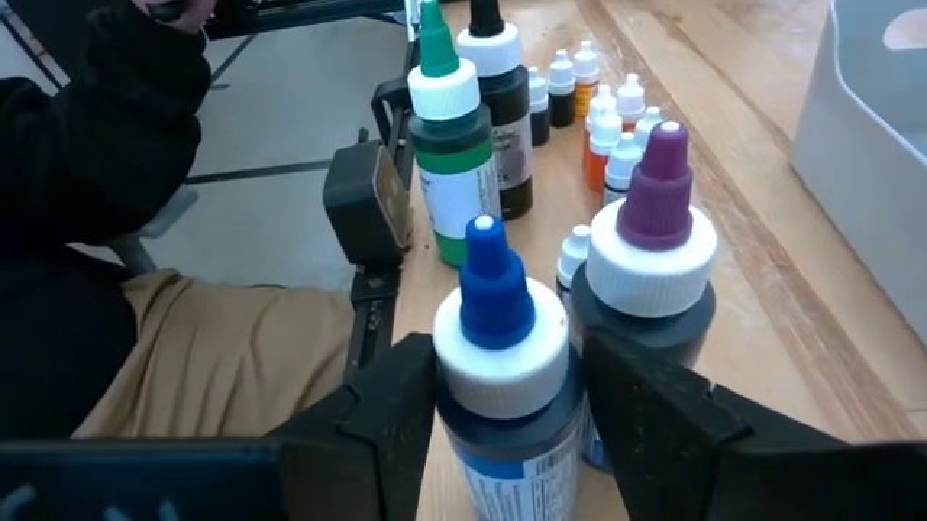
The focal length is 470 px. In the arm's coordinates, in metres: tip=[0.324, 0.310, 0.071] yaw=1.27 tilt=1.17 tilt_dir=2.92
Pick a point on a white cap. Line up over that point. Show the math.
White cap: pixel (504, 374)
Spot straight below the gripper: (511, 345)
Offset right in the image: about 0.000 m
Offset up in the image: about -0.017 m
Image right, in the arm's axes = (cos(yaw), sin(yaw)) = (cos(1.27), sin(1.27)) = (0.296, 0.955)
Image up, in the arm's axes = (-sin(yaw), cos(yaw)) = (-0.955, 0.296)
Move = offset right * image right + offset up * image up = 0.000 * (0.296, 0.955) + (-0.017) * (-0.955, 0.296) = (0.016, -0.005) m
New position = tip + move = (0.324, 0.310) + (0.016, -0.005) = (0.340, 0.305) m
Distance to move = sqrt(0.016^2 + (-0.005)^2) = 0.017 m
Already lined up (within 0.02 m)? 0.017 < 0.02, so yes
